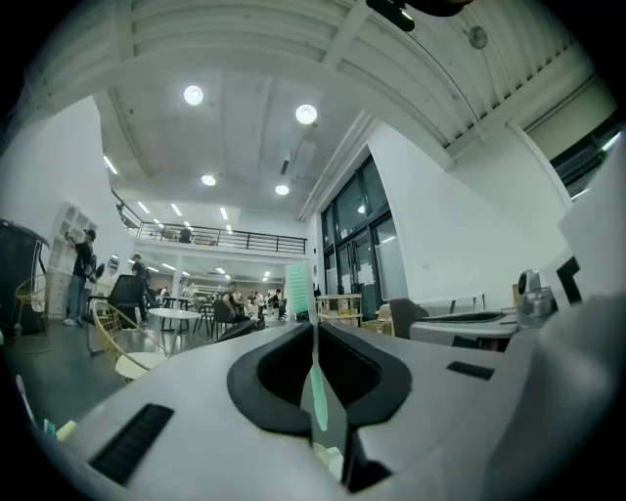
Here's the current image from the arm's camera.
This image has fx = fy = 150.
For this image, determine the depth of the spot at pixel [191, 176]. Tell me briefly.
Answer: Looks like 4.45 metres.
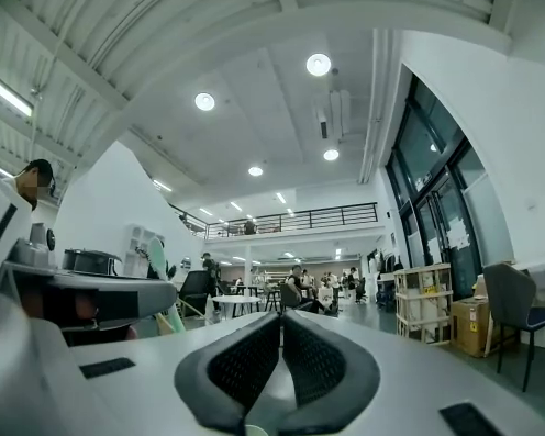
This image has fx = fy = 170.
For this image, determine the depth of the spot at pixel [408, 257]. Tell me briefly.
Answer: Looks like 3.66 metres.
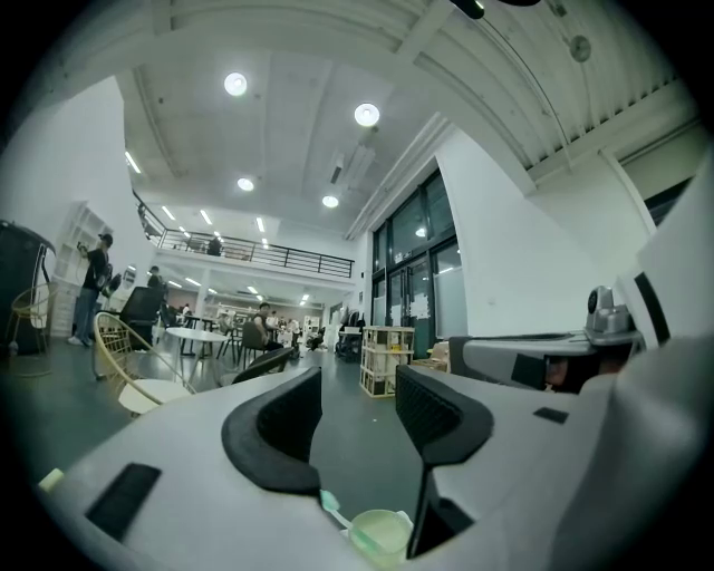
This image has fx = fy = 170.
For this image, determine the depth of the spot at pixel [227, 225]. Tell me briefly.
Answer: Looks like 5.43 metres.
